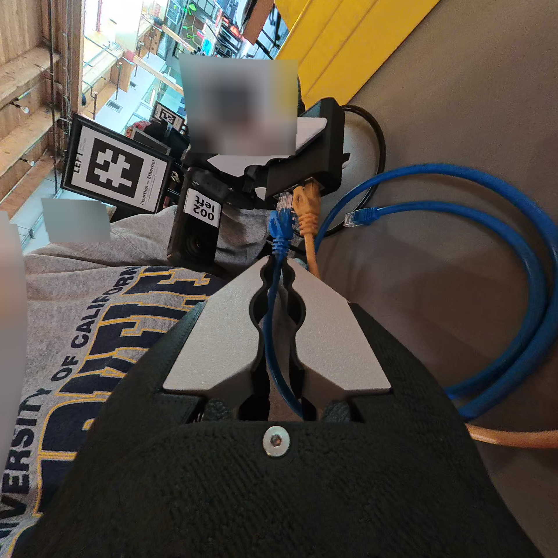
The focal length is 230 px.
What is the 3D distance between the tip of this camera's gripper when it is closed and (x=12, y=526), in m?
0.29

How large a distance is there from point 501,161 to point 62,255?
0.51m

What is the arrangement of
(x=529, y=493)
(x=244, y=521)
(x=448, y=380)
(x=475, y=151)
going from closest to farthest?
(x=244, y=521) → (x=529, y=493) → (x=448, y=380) → (x=475, y=151)

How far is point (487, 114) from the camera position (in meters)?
0.16

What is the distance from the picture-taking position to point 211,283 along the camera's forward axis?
1.119 ft

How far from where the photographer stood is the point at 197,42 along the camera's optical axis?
4.84 meters

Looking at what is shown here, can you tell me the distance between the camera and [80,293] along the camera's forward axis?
1.020 feet

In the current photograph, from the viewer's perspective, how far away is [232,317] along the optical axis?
0.291 feet

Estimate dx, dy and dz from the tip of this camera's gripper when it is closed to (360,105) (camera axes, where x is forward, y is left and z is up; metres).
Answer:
(0.128, -0.098, 0.195)

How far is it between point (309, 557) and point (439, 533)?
2.2 cm

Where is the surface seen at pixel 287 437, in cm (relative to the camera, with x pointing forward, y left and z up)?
(5.2, -0.2, -3.5)

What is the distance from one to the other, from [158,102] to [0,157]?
3616 millimetres

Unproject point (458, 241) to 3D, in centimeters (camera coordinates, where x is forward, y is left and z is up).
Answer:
(15.1, -11.6, 2.4)

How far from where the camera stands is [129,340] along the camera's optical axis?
0.850 feet

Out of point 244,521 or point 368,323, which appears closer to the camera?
point 244,521

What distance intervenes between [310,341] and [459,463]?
4.4cm

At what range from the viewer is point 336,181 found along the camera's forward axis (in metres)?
0.13

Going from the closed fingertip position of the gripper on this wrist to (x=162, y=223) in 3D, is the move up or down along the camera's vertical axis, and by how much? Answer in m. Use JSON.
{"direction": "up", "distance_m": 0.081}

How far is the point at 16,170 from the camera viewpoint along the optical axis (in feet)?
14.96

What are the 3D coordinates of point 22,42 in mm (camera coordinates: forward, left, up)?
(3916, 4295, 3960)

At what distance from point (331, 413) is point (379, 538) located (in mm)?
22

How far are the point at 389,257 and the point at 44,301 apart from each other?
0.40m

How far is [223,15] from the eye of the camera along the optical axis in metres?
4.65

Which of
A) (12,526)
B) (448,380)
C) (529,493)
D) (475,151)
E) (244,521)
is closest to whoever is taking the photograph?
(244,521)

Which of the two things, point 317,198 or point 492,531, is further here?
point 317,198

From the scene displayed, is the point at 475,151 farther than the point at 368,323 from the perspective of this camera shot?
Yes

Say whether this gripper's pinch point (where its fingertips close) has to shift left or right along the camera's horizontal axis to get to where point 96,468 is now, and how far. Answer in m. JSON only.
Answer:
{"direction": "left", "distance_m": 0.038}
